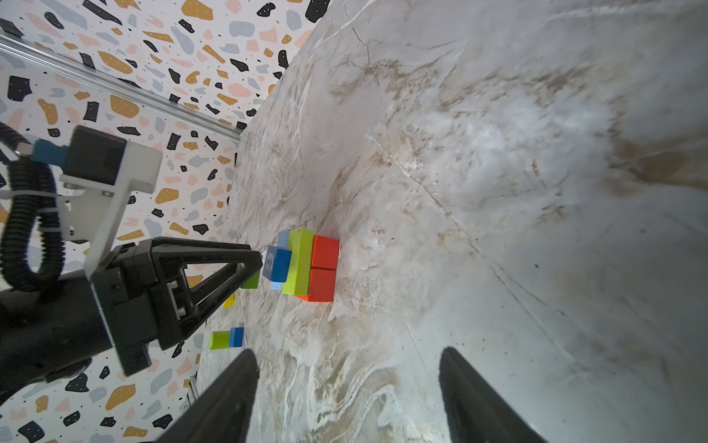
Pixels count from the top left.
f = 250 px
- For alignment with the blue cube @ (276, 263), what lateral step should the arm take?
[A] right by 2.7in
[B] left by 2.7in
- [B] left by 2.7in
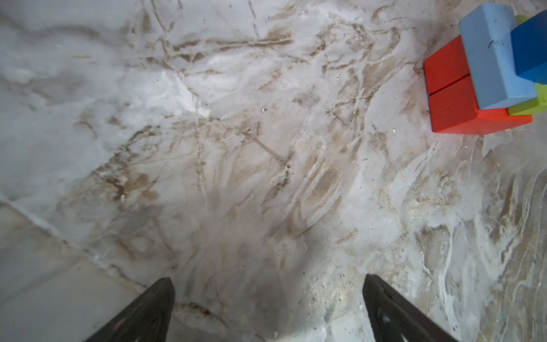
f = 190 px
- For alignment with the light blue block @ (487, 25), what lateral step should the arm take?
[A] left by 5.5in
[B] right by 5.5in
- [B] right by 5.5in
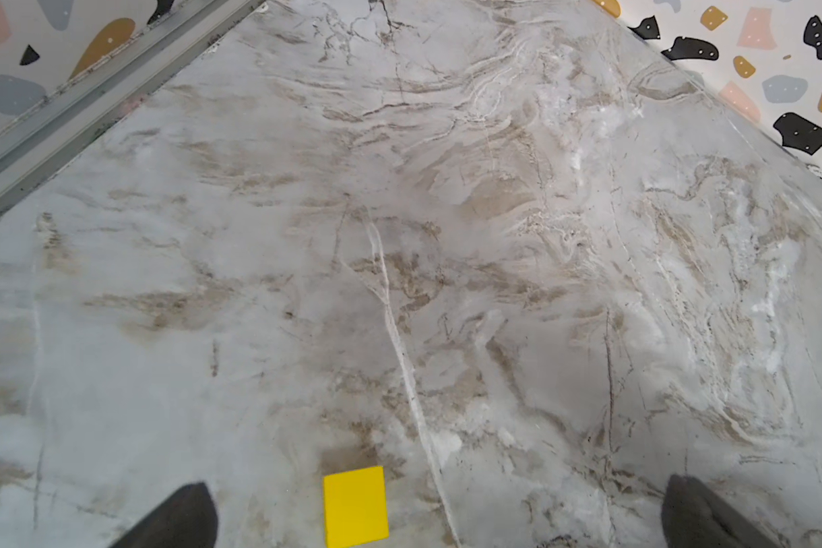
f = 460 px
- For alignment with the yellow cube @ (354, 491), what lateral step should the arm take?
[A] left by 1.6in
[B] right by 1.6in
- [A] left by 1.6in
